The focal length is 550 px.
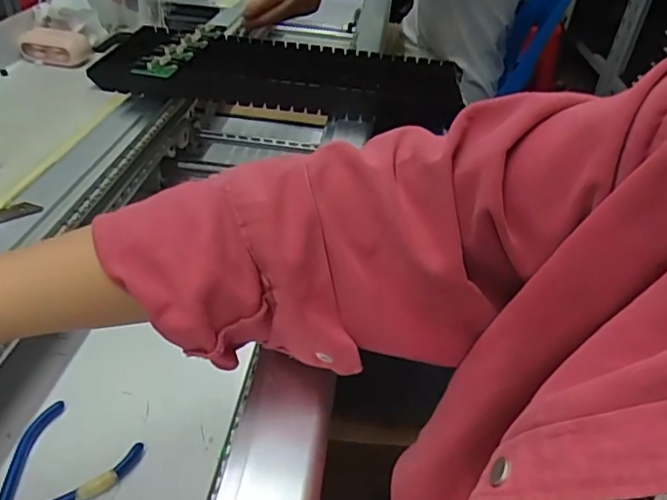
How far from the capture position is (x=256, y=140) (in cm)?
73.0

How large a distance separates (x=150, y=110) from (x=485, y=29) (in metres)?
1.014

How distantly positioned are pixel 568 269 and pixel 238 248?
152 mm

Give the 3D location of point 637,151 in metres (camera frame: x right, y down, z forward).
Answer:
(0.123, -0.040, 0.222)

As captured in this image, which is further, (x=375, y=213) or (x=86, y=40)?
(x=86, y=40)

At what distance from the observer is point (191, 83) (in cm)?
59.1

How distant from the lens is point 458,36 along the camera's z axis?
131.8 centimetres

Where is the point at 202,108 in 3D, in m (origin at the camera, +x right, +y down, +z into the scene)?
(-0.189, -0.203, 0.792)

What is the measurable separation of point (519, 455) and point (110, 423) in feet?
1.067

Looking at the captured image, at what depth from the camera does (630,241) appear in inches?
8.53

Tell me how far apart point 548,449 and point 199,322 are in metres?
0.165

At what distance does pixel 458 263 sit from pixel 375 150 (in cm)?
7.9

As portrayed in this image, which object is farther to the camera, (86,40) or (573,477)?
(86,40)

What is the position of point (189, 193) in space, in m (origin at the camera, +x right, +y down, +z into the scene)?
(-0.074, -0.029, 0.282)

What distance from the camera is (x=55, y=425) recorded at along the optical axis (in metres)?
0.413

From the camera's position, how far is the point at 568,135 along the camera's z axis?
24.3 centimetres

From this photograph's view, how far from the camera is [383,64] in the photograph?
686mm

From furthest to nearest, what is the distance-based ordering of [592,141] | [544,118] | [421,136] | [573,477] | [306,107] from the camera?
[306,107]
[421,136]
[544,118]
[592,141]
[573,477]

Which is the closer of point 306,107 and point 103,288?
point 103,288

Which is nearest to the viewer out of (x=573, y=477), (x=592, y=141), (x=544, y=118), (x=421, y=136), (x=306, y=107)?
(x=573, y=477)

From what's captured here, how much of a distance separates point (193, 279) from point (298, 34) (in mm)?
949

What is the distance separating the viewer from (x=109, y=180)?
0.491 metres

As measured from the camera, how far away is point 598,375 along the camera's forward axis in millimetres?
210
